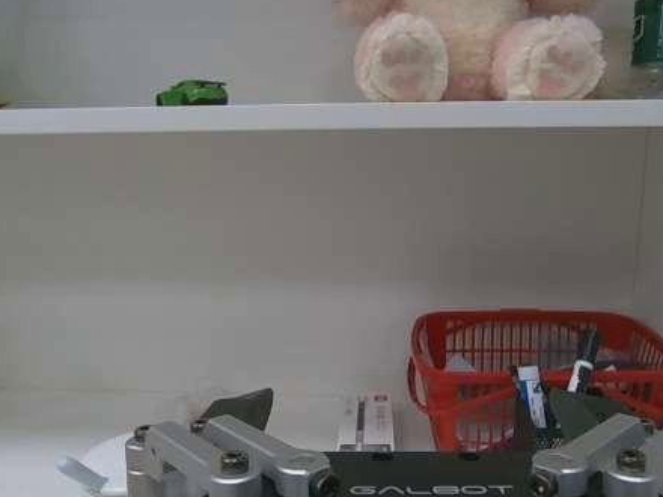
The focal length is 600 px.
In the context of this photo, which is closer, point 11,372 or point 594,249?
point 594,249

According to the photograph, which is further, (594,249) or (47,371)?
(47,371)

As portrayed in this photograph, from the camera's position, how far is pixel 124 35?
68.7cm

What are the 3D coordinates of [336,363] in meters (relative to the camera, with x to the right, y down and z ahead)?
(0.008, 0.143, 0.732)

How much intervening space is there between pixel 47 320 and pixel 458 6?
0.617m

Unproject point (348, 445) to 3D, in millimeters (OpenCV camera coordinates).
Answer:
(18, 194, 580)

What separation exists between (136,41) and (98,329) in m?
0.350

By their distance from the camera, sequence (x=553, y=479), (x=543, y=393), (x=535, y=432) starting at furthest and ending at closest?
1. (x=543, y=393)
2. (x=535, y=432)
3. (x=553, y=479)

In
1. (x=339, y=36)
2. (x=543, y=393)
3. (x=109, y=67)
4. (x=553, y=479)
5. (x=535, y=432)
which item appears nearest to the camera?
(x=553, y=479)

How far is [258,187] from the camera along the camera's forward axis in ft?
2.295

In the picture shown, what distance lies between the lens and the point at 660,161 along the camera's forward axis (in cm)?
59.1

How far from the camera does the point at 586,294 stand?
668 mm

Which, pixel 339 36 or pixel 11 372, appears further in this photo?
pixel 11 372

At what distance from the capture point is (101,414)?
721 mm

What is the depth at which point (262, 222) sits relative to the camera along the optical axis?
70.7cm

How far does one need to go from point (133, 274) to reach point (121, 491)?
0.378 m

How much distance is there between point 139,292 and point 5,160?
0.719ft

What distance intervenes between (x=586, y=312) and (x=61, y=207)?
2.082 feet

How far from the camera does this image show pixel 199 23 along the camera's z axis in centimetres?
67.1

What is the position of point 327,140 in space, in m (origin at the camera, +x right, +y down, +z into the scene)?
(-0.003, -0.120, 0.675)

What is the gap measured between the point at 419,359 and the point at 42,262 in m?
0.491

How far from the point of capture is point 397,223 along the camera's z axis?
2.244ft

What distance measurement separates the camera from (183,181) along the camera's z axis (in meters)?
0.712
